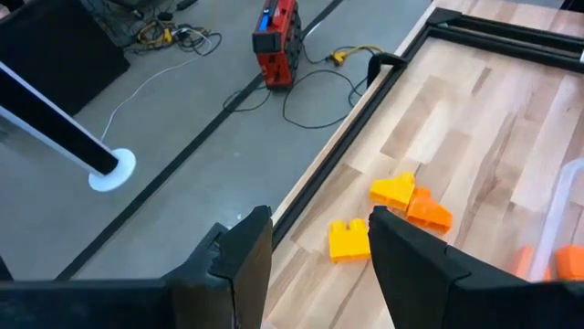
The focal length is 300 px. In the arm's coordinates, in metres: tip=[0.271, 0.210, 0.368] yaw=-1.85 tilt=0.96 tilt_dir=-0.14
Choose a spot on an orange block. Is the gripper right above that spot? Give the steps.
Orange block: pixel (426, 215)
Spot straight below the gripper: (353, 328)
Error right in the image ≈ 0.125 m
Error up in the image ≈ 0.146 m
Image right, in the arm's axes = (cos(yaw), sin(yaw)) = (cos(-1.85), sin(-1.85)) = (-0.276, -0.961)
Image up, in the arm's axes = (-sin(yaw), cos(yaw)) = (0.961, -0.276)
Move = error right * image right + error up * image up = 0.125 * (-0.276, -0.961) + 0.146 * (0.961, -0.276) = (0.106, -0.160) m
Goal = tip + move = (0.271, 0.210) + (0.106, -0.160) = (0.377, 0.050) m
Length of the move = sqrt(0.106^2 + (-0.160)^2) = 0.192 m
Lined up (within 0.02 m)? 0.192 >= 0.02, so no
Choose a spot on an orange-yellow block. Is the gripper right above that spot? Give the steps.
Orange-yellow block: pixel (348, 238)
Spot straight below the gripper: (353, 328)
Error right in the image ≈ 0.004 m
Error up in the image ≈ 0.119 m
Image right, in the arm's axes = (cos(yaw), sin(yaw)) = (cos(-1.85), sin(-1.85)) = (-0.276, -0.961)
Image up, in the arm's axes = (-sin(yaw), cos(yaw)) = (0.961, -0.276)
Move = error right * image right + error up * image up = 0.004 * (-0.276, -0.961) + 0.119 * (0.961, -0.276) = (0.113, -0.037) m
Goal = tip + move = (0.271, 0.210) + (0.113, -0.037) = (0.384, 0.173) m
Length of the move = sqrt(0.113^2 + (-0.037)^2) = 0.119 m
Lined up (within 0.02 m)? 0.119 >= 0.02, so no
